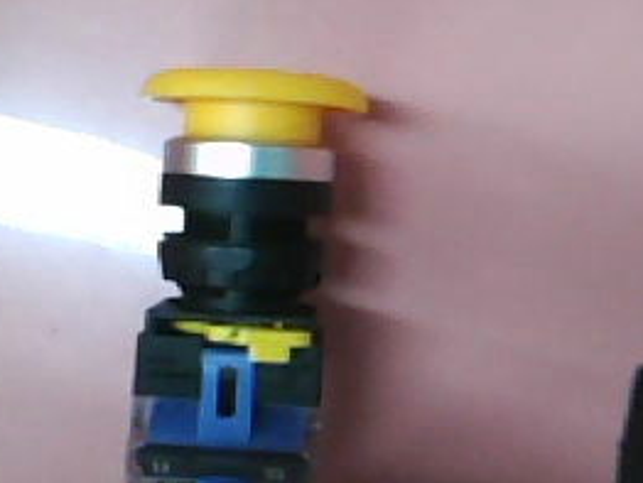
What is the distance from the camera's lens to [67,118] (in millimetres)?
222

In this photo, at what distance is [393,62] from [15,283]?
0.266 feet

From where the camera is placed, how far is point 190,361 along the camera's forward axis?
0.584ft

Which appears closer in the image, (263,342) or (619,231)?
(263,342)

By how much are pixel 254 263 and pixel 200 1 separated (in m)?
0.064

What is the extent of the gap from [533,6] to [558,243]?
0.044 metres

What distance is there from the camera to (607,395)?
225mm

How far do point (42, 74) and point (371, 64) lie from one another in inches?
2.42

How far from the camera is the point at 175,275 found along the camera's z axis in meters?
0.187

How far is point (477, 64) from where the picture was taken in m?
0.225

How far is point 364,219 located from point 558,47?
48 millimetres

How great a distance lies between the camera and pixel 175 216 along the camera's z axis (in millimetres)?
222

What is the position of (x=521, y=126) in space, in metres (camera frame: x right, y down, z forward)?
(0.037, -0.021, 0.225)

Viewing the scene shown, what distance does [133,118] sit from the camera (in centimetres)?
22.3

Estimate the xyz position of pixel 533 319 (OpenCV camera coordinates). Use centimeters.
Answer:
(3.9, 1.4, 22.5)

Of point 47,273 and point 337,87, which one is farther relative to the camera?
point 47,273

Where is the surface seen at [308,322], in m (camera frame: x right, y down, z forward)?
(-0.002, 0.012, 0.186)

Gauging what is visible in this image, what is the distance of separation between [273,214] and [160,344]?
2.6 cm

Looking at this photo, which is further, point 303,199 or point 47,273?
point 47,273

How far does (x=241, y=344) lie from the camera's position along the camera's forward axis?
180 millimetres

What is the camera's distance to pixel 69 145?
0.222 metres
